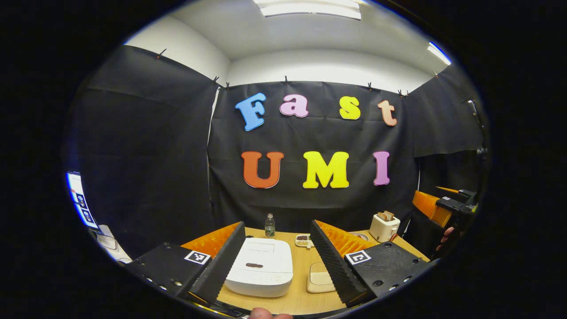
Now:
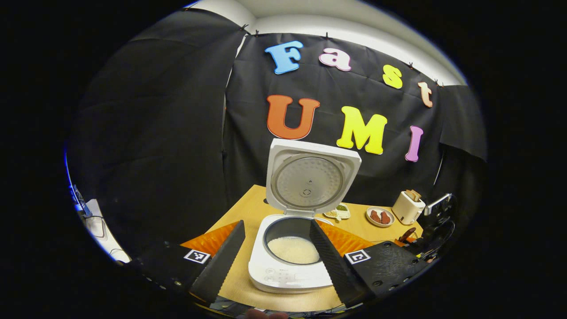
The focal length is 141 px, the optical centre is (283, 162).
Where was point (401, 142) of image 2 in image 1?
[367, 170]
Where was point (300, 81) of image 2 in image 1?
[266, 136]
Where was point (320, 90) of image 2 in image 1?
[283, 141]
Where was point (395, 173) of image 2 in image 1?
[367, 199]
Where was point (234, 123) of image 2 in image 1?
[217, 177]
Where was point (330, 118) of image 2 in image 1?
[294, 166]
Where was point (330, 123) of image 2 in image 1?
[295, 170]
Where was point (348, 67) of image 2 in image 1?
[305, 112]
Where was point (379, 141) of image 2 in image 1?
[343, 176]
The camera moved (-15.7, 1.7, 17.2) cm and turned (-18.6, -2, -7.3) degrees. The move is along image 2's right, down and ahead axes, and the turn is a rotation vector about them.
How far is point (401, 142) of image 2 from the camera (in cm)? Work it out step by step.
In image 1: (367, 170)
Lens distortion: too large to triangulate
Depth by eye ≈ 71.7 cm
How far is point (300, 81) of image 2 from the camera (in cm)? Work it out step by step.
In image 1: (266, 136)
Lens distortion: too large to triangulate
Depth by eye ≈ 76.0 cm
